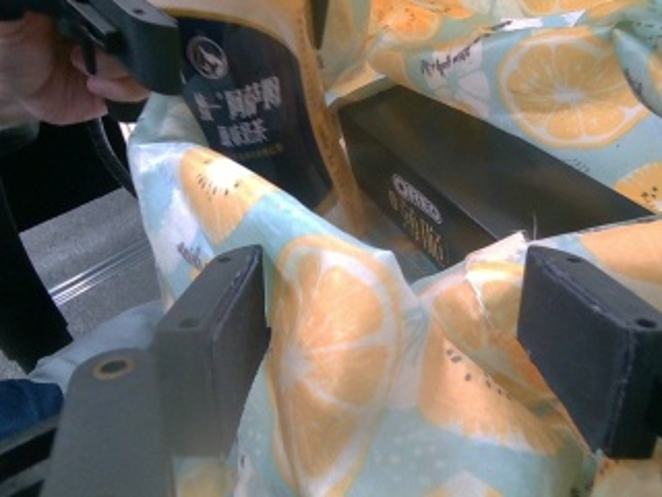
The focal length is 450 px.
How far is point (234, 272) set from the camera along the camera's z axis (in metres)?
0.084

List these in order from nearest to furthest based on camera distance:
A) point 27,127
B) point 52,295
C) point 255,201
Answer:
point 255,201, point 27,127, point 52,295

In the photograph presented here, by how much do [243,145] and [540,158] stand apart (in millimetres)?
119

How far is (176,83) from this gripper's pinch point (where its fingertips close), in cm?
9.4

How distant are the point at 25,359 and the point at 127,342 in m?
0.212

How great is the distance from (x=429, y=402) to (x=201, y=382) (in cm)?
4.6

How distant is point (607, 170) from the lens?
6.30 inches

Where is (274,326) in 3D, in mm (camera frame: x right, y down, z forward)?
(-12, 17, 97)

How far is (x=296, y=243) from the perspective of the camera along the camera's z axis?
0.307 ft

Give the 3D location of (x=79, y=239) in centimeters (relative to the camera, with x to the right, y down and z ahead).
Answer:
(-89.2, -3.3, 164.0)

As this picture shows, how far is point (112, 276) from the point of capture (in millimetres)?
1452

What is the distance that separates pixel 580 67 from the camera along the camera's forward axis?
158mm

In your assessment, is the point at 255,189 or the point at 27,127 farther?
the point at 27,127

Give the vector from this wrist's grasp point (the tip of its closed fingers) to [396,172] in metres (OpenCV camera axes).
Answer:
(0.017, -0.042, 0.100)

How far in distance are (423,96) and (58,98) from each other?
19.5 centimetres

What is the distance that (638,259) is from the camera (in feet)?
0.309

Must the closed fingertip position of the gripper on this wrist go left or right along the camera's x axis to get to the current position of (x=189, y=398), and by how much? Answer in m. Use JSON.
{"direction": "left", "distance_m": 0.034}

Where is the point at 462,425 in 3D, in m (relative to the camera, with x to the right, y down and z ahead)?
(0.025, 0.034, 0.085)

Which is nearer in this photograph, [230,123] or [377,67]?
[230,123]

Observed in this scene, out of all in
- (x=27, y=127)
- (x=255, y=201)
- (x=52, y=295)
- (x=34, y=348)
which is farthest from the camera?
(x=52, y=295)

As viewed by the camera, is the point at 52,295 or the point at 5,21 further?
the point at 52,295

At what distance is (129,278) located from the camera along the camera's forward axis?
4.679 feet

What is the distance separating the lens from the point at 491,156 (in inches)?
7.41

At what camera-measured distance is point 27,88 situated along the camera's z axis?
0.780 ft

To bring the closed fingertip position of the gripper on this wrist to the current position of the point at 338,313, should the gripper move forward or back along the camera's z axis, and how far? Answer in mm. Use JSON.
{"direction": "back", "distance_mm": 26}

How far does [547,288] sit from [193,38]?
132 millimetres

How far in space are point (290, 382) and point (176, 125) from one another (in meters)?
0.116
